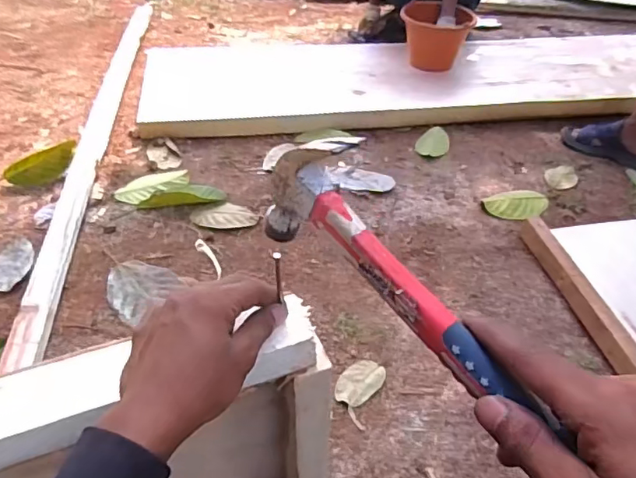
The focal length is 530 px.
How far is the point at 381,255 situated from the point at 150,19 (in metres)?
2.252

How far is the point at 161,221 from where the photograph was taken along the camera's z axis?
127.6 cm

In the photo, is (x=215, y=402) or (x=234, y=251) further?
(x=234, y=251)

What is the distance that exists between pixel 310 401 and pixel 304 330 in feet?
0.237

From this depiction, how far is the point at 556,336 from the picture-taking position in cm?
107.1

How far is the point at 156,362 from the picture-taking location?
35.3 cm

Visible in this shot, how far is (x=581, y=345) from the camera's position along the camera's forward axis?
1.011 m

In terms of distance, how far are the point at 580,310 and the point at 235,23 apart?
5.767ft

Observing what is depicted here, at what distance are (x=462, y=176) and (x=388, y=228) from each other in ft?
1.017

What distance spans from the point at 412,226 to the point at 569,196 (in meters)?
0.470

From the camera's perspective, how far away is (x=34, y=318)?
1.044m

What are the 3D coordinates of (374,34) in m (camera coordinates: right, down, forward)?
(0.227, -0.791, 2.076)

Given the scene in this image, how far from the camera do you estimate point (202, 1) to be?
2.407m

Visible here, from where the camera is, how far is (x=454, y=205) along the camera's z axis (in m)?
1.338

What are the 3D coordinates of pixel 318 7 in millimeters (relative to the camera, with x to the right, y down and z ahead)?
(11, -1011, 2361)

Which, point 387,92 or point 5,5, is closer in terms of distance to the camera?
point 387,92

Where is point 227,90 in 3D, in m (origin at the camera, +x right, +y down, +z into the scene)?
(-0.270, -0.449, 1.651)

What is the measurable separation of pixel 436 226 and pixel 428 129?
1.341 feet

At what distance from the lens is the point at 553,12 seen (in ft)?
7.512

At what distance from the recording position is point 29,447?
36.9cm

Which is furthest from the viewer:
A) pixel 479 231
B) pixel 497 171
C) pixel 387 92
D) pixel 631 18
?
pixel 631 18

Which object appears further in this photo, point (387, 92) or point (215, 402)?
point (387, 92)

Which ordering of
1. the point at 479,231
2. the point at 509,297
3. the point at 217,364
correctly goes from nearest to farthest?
the point at 217,364, the point at 509,297, the point at 479,231
